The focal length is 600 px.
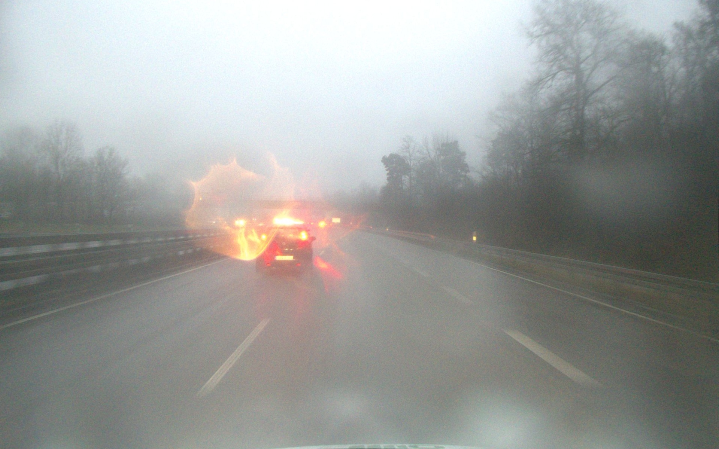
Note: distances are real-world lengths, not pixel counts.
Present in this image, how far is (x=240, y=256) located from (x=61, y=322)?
7107 millimetres

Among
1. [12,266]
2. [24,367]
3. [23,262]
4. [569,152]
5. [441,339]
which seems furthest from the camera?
[569,152]

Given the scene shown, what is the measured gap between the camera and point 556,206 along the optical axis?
36481mm

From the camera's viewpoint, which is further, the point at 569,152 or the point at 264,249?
the point at 569,152

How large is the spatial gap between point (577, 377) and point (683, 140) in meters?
20.5

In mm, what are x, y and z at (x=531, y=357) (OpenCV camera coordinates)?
(1992, 1558, 7233)

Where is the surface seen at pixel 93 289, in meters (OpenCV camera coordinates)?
(-5.80, 1.40, 12.91)

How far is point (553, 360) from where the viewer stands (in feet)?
23.2

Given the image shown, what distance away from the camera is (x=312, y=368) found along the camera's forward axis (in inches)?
259

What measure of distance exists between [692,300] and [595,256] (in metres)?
18.4

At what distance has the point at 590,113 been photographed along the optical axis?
38273 millimetres

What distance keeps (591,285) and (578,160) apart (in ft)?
69.1

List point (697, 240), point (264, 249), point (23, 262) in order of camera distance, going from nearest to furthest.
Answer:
point (23, 262)
point (264, 249)
point (697, 240)

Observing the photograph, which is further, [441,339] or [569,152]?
[569,152]

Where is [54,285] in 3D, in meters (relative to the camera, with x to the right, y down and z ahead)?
(-6.99, 1.39, 13.60)

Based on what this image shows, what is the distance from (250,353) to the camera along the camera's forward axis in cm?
704

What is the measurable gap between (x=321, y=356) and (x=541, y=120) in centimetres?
3586

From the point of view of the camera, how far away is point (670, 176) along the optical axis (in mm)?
24935

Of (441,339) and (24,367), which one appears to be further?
(441,339)

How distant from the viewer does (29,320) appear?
30.5ft

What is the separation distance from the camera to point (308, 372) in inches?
249

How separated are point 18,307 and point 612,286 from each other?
13395 millimetres

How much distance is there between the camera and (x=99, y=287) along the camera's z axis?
13.2 m
